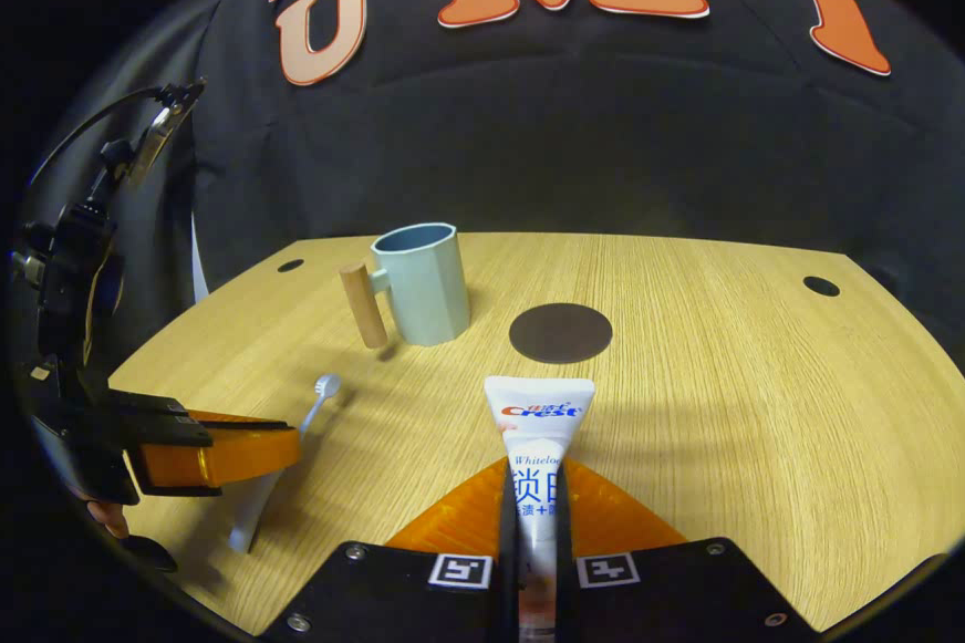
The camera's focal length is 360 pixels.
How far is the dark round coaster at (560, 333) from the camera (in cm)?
30.1
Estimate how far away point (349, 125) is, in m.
0.458
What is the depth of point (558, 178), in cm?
45.6
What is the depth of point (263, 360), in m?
0.282
